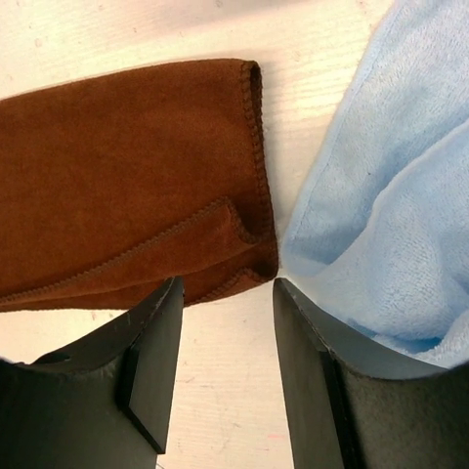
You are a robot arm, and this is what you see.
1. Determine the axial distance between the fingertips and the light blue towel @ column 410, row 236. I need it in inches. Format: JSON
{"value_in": 1.3}
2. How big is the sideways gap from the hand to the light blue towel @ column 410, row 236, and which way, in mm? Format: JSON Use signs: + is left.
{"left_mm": -85}
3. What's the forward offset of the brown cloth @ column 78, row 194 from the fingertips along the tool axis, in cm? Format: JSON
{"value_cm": 10.0}
